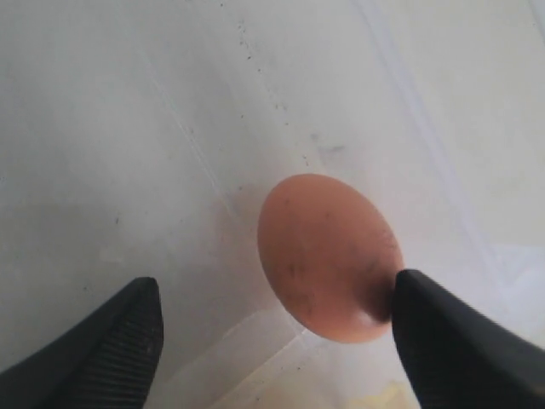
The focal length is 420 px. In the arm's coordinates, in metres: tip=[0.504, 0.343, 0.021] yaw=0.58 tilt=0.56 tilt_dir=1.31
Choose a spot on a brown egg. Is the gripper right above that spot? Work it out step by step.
Brown egg: at (329, 253)
Where the gripper would land: (225, 278)
Gap right in the image ≈ 0.014 m
Gap up in the image ≈ 0.016 m
Image right, in the arm's axes = (cos(yaw), sin(yaw)) = (cos(0.58), sin(0.58)) = (0.836, 0.548)
Image up, in the arm's axes = (-sin(yaw), cos(yaw)) = (-0.548, 0.836)
Move = gap right × image right + gap up × image up = 0.014 × (0.836, 0.548) + 0.016 × (-0.548, 0.836) = (0.003, 0.021) m
New position = tip + move = (0.504, 0.343) + (0.003, 0.021) = (0.507, 0.364) m
Distance to move = √(0.003² + 0.021²) = 0.021 m
Lined up (within 0.02 m)? 0.021 ≥ 0.02, so no
